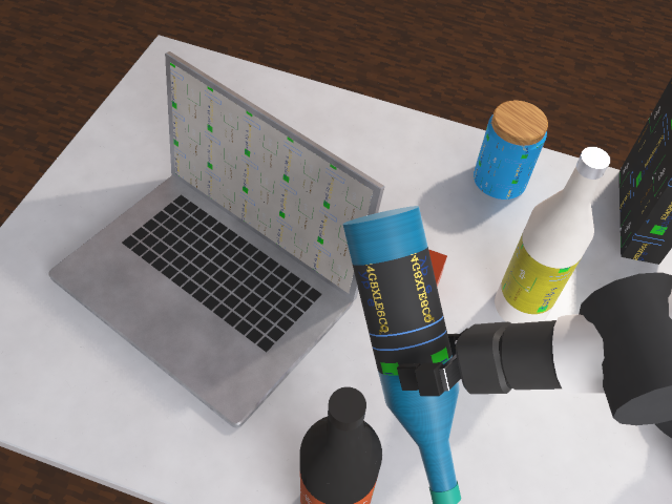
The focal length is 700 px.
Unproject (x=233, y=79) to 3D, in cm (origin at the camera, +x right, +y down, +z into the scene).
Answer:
(-17.2, -29.1, 118.7)

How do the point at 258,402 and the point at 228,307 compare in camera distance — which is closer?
the point at 258,402

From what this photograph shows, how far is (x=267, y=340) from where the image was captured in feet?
2.942

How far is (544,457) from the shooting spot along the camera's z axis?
2.735ft

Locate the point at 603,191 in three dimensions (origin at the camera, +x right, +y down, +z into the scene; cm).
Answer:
(42.1, -9.5, 107.8)

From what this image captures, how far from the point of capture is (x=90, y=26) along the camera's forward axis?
2.356 m

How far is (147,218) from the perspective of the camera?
3.282ft

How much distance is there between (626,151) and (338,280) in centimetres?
154.7

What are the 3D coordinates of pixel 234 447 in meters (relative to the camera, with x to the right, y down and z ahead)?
(-0.119, 0.231, 0.830)

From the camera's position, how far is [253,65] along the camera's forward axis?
1209 mm

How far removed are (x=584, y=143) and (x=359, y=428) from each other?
182.2 cm

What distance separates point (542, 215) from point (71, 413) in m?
0.599

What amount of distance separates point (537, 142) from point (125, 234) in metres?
0.587

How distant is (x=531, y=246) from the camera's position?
2.651 feet

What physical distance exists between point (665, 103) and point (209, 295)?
2.223ft

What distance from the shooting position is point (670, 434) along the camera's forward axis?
0.844 m

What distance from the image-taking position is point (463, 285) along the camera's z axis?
97.0 cm

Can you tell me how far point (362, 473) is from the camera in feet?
2.011

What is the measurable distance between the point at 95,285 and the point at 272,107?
41.3 centimetres
